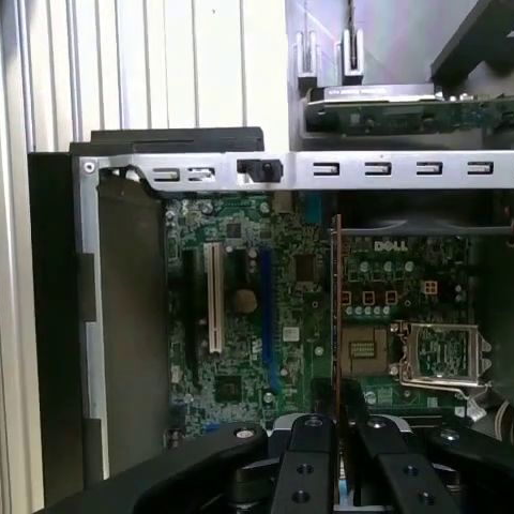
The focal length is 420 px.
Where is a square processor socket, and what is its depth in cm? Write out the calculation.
Pixel: (363, 343)
Edges: (364, 327), (364, 375)
Size in pixels = 375 - 327 = 48 px
Actual size ≈ 3.9 cm
Depth = focal length · actual size / size in pixels = 420 · 3.9 / 48 = 34.1 cm
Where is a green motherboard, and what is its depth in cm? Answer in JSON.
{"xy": [244, 361], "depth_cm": 34.7}
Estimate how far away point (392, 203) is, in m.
0.200
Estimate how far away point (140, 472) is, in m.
0.088
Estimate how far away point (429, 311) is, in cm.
34.2
